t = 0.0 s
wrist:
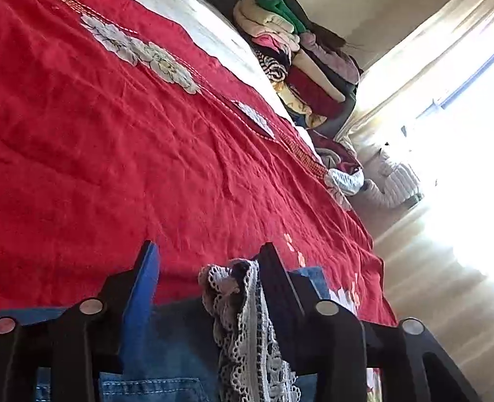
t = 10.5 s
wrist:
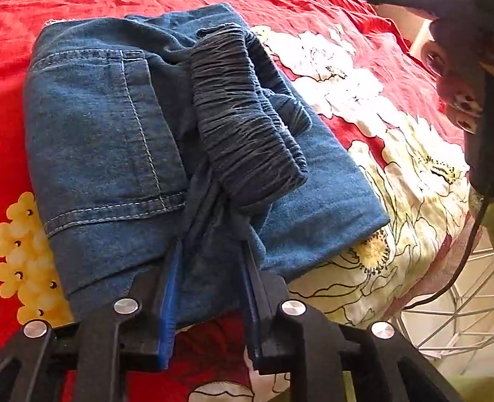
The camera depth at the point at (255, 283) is 9.5cm.
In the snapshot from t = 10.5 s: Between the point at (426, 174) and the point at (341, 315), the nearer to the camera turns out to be the point at (341, 315).
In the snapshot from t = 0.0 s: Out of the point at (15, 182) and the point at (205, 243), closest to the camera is the point at (15, 182).
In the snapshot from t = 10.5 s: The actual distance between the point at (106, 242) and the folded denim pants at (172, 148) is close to 5.0cm.
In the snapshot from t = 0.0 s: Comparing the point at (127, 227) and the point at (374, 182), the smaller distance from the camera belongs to the point at (127, 227).
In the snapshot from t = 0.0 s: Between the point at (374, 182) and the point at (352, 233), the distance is 140.3cm.
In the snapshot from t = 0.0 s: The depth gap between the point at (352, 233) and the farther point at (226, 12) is 114.4cm.
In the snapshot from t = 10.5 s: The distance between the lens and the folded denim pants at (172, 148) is 12.8cm.
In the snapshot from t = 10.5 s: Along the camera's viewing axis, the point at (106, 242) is 10.5cm out.
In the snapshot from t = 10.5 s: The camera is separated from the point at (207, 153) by 12.6cm.
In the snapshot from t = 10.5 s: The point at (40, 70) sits 12.1cm from the camera.
